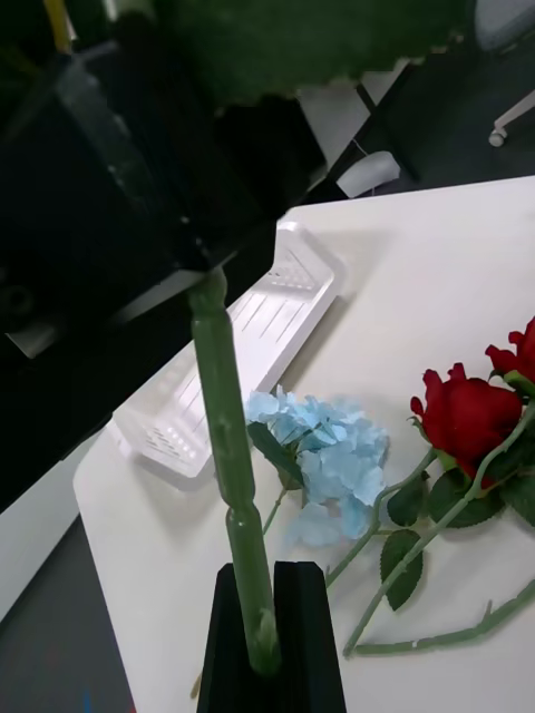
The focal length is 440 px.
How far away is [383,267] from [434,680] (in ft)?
1.46

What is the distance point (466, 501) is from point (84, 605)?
6.755ft

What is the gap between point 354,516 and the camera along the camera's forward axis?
38.4cm

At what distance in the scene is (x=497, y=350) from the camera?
1.086ft

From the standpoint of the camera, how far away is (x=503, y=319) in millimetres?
412

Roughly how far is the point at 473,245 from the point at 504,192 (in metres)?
0.08

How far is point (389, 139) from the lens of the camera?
2.02m

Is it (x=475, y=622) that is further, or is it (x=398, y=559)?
(x=398, y=559)

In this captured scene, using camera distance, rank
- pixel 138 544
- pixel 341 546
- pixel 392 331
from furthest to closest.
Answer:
pixel 138 544, pixel 392 331, pixel 341 546

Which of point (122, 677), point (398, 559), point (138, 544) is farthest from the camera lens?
point (122, 677)

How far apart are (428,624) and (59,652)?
2.06 metres

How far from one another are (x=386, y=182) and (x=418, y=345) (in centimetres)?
193.7

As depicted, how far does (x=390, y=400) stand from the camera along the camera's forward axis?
44.9 cm

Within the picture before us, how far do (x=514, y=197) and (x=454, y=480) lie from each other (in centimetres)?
34.5

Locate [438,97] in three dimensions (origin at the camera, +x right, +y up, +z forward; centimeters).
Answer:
(91.9, 135.9, 225.7)

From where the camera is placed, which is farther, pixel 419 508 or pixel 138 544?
pixel 138 544

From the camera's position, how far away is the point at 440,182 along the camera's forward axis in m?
1.84

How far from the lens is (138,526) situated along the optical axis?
631 mm

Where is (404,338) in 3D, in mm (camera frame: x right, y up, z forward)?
(157, 22, 486)

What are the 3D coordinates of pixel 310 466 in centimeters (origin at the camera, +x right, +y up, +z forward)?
(4.1, -9.1, 36.9)

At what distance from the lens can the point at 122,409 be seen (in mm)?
701

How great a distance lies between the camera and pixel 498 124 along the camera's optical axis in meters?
1.67
